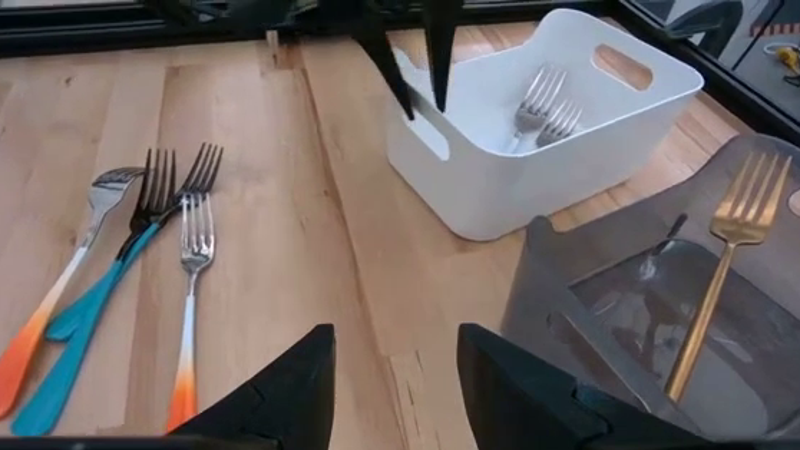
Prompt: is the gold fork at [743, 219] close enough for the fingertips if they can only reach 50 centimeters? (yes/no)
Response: yes

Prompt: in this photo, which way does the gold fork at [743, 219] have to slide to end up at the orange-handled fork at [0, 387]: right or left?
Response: left

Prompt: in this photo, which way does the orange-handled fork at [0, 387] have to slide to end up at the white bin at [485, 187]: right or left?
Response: right

